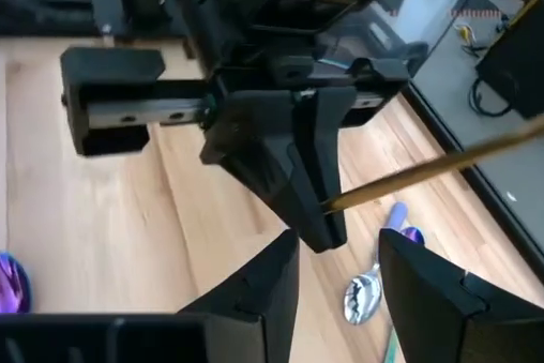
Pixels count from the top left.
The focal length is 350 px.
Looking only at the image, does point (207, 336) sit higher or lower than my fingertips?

lower

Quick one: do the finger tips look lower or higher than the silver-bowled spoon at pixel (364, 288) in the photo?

higher

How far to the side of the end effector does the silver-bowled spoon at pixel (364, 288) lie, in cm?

right: 4.3

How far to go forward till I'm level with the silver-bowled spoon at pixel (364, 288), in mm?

200

